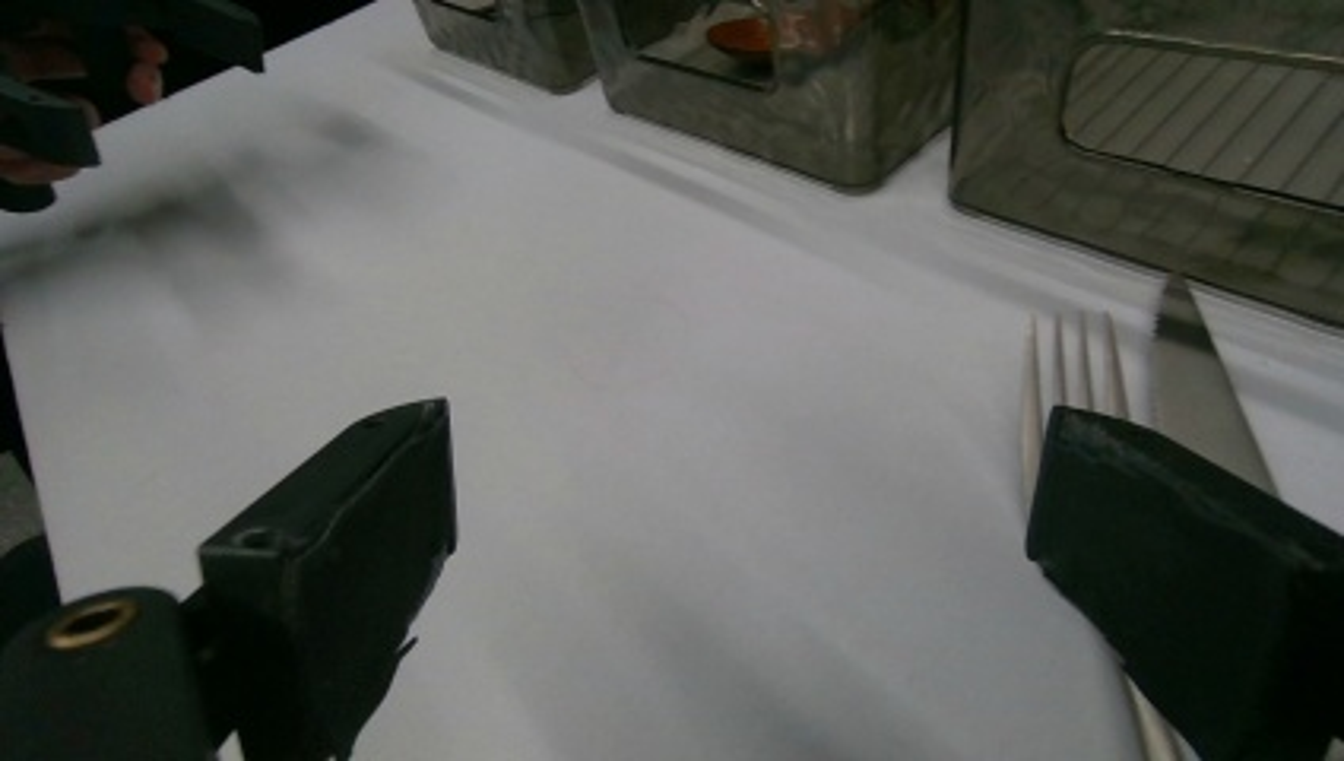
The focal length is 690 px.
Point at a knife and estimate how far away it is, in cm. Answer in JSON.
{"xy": [1196, 407], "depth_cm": 15.3}
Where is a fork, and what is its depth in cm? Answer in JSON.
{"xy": [1069, 388], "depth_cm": 16.7}
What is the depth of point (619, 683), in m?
0.147
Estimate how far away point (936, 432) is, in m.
0.168
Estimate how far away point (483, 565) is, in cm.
17.4
